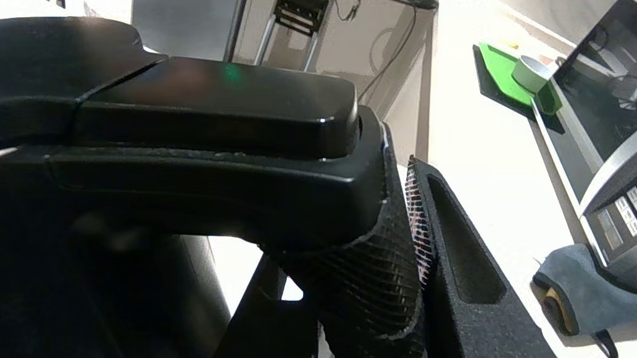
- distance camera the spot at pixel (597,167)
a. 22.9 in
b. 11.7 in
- a
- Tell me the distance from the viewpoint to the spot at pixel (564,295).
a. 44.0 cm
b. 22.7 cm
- a
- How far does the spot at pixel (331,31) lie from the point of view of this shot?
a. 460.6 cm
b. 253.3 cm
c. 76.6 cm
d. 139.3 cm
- d
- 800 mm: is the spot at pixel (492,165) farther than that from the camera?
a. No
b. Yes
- a
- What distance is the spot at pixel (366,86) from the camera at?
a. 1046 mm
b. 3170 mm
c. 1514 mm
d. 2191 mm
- c
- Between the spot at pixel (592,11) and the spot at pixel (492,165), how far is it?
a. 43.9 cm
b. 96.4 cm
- b
